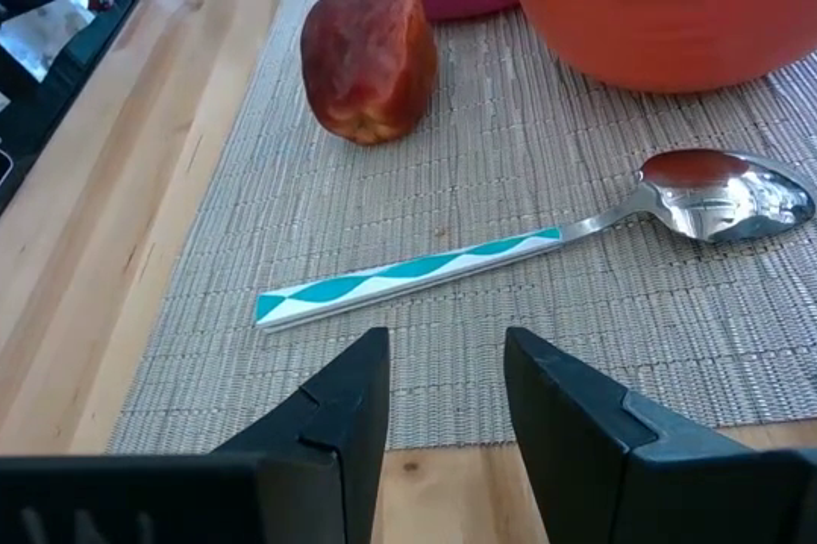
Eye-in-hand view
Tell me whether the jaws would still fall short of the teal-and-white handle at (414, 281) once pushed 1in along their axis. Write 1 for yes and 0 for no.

1

